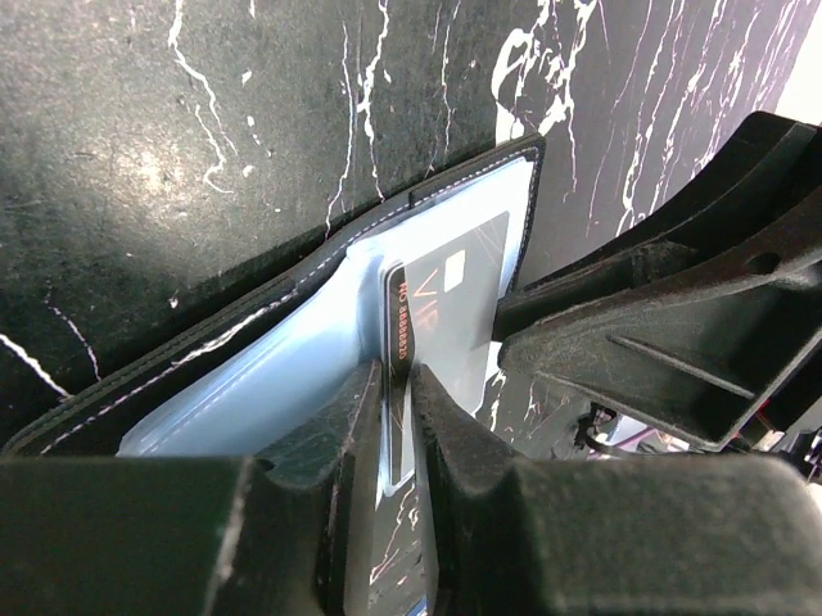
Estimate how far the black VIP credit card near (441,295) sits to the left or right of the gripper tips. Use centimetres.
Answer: Around 1.3cm right.
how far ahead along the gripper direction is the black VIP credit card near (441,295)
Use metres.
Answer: 0.016m from the fingertips.
